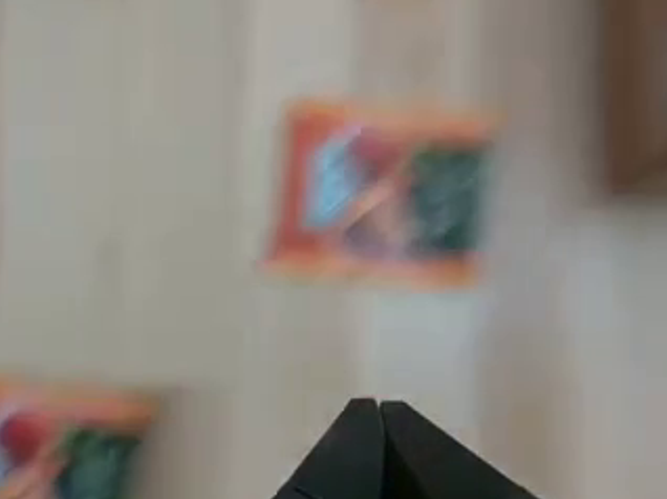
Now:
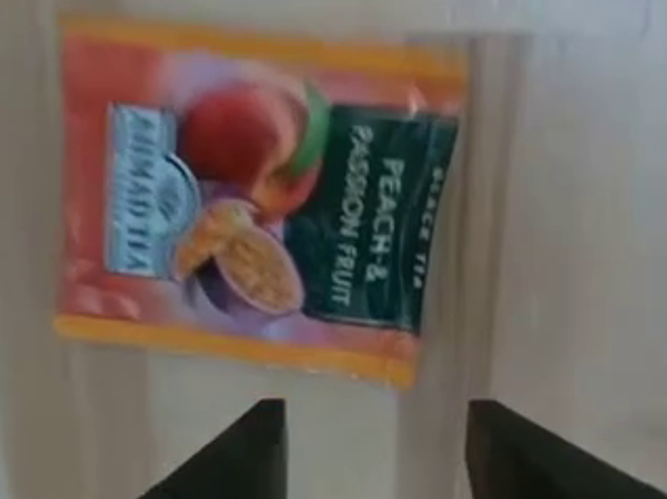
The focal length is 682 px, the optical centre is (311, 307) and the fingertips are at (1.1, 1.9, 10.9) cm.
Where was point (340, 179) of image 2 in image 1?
[84, 458]
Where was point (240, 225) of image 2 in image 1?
[22, 488]
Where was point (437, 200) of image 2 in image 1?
[136, 468]
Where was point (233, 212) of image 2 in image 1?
[18, 481]
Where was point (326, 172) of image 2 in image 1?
[74, 456]
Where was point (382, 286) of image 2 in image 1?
out of view
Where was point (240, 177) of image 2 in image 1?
[21, 463]
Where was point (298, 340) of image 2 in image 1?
out of view
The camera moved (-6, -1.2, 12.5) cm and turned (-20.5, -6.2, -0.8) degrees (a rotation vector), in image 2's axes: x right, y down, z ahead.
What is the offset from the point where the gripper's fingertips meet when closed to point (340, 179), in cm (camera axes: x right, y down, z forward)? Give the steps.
Same point in image 1: (84, 458)
Lens distortion: small
Corrected for the turn = (84, 458) rotated by (20.5, 6.2, 0.8) degrees = (166, 207)
Disparity in x = 166 - 340 = -174 px
Pixels from centre = 166 - 311 = -145 px
Depth = (focal length · move right - pixels from centre · move ahead) / disparity = (682 · (-6) - (-145) · 12.5) / (-174) = (-4092 - (-1812.5)) / (-174) = -2279.5 / (-174) = 13.1 cm
Right of the camera = (x - centre x) · depth / focal length = (340 - 311) · 13.1 / 682 = 0.6 cm
Down from the camera = (y - centre y) · depth / focal length = (179 - 307) · 13.1 / 682 = -2.5 cm
From the fingertips = (right, down, depth) - fingertips = (0.6, -2.5, 13.1) - (1.1, 1.9, 10.9) = (-0.5, -4.4, 2.2) cm
Is that point where the fingertips would close? no
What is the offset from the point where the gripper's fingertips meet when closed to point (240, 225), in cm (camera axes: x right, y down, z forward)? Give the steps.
Same point in image 1: (22, 488)
Lens distortion: small
Corrected for the turn = (22, 488) rotated by (20.5, 6.2, 0.8) degrees = (112, 234)
Disparity in x = 112 - 240 = -128 px
Pixels from centre = 112 - 311 = -199 px
Depth = (focal length · move right - pixels from centre · move ahead) / disparity = (682 · (-6) - (-199) · 12.5) / (-128) = (-4092 - (-2487.5)) / (-128) = -1604.5 / (-128) = 12.5 cm
Right of the camera = (x - centre x) · depth / focal length = (240 - 311) · 12.5 / 682 = -1.3 cm
Down from the camera = (y - centre y) · depth / focal length = (225 - 307) · 12.5 / 682 = -1.5 cm
From the fingertips = (right, down, depth) - fingertips = (-1.3, -1.5, 12.5) - (1.1, 1.9, 10.9) = (-2.4, -3.4, 1.6) cm
Is that point where the fingertips would close? no
